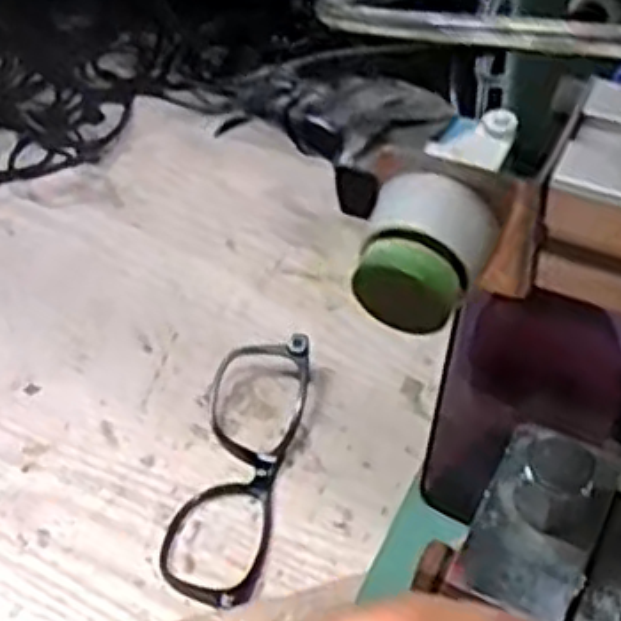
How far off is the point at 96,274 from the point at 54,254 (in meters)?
0.03

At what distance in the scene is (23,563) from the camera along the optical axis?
1.569ft

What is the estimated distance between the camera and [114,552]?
1.565 ft

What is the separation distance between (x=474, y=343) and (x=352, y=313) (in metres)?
0.19

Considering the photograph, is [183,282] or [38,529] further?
[183,282]

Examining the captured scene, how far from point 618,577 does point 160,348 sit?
1.098 ft

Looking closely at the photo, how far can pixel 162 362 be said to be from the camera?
54.4 centimetres

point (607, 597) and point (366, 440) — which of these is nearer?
point (607, 597)

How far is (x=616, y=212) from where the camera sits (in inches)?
6.69

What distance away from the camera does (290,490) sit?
48.6 centimetres

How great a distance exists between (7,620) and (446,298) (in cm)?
35.7

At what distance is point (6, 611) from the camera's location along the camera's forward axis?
463mm

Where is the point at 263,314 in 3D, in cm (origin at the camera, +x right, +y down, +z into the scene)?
(-2.6, 0.3, 56.0)

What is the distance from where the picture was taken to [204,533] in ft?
1.57

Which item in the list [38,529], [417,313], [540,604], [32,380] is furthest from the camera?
[32,380]

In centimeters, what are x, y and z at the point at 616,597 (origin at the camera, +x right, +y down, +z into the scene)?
(7.9, 7.4, 25.7)

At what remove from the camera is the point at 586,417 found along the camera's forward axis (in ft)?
1.17

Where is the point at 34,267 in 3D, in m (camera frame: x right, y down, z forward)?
(-0.158, -0.025, 0.595)

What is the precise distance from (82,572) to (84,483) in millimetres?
47

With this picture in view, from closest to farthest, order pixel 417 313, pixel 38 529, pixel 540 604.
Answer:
pixel 417 313 < pixel 540 604 < pixel 38 529

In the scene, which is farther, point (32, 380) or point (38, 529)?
point (32, 380)

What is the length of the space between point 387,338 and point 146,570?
175 mm

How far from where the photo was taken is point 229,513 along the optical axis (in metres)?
0.48
